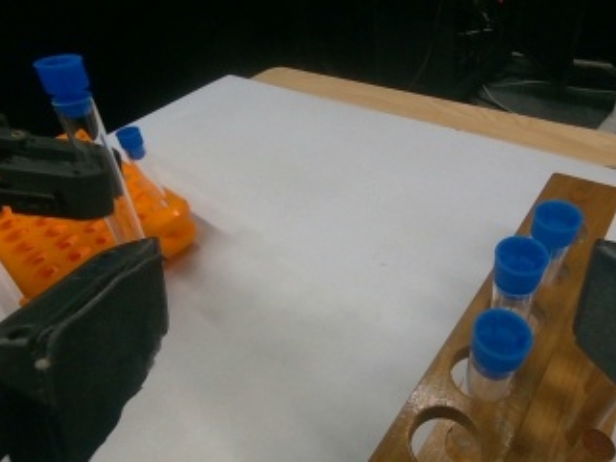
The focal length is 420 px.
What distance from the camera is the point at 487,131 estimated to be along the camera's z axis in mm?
461

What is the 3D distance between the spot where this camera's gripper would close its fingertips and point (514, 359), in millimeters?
52

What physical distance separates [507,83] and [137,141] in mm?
1942

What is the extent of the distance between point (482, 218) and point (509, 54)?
1.990 m

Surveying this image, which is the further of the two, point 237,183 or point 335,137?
point 335,137

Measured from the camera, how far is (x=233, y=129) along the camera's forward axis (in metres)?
0.523

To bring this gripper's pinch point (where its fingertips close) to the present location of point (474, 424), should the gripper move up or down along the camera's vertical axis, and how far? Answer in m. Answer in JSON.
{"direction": "down", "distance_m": 0.057}

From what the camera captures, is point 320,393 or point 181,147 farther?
point 181,147

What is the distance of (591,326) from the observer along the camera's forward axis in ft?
0.259

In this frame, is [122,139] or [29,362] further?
[122,139]

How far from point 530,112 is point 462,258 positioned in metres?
1.608

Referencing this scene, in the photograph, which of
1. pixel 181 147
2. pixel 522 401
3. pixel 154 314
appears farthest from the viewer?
pixel 181 147

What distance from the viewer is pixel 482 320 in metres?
0.122

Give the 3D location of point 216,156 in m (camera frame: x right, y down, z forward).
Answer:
(-0.103, -0.084, 0.479)

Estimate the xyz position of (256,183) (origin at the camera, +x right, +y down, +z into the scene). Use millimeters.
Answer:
(-50, -47, 422)

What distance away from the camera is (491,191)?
35.2cm

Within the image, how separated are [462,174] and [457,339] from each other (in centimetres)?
25.3

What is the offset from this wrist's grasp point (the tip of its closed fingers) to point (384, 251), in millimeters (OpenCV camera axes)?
(45, 9, 209)

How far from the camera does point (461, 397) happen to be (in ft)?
0.464

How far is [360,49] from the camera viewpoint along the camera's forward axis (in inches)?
63.50

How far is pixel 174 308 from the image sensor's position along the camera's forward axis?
31.4 centimetres

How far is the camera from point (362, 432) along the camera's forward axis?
0.728ft

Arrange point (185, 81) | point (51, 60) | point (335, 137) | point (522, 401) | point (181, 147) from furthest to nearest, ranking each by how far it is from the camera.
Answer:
point (185, 81), point (181, 147), point (335, 137), point (51, 60), point (522, 401)

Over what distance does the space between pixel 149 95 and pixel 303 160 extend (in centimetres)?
82.0

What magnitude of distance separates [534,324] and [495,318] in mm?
54

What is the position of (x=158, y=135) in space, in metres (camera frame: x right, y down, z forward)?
(-0.190, -0.122, 0.544)

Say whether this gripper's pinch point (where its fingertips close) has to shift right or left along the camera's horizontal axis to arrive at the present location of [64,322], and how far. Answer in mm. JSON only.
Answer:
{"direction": "left", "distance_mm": 48}
